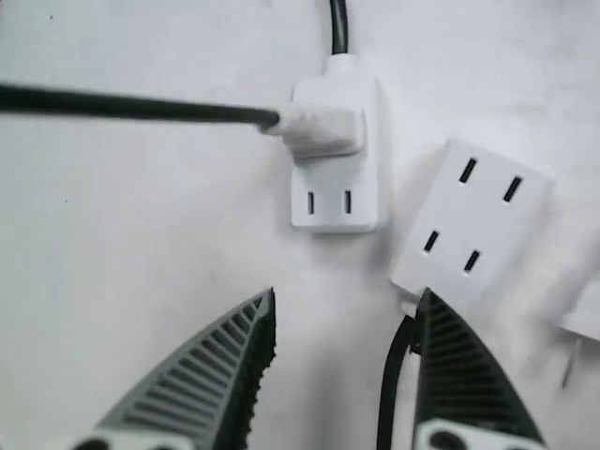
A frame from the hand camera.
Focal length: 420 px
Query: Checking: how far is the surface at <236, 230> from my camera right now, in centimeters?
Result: 16.0 centimeters
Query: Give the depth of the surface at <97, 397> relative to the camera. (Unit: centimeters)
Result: 19.4 centimeters
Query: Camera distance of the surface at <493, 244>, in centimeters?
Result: 11.1 centimeters
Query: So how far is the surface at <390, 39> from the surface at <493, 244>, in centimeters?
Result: 7.1 centimeters
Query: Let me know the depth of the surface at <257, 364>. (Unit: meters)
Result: 0.105 meters
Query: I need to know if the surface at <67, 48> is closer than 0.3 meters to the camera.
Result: Yes
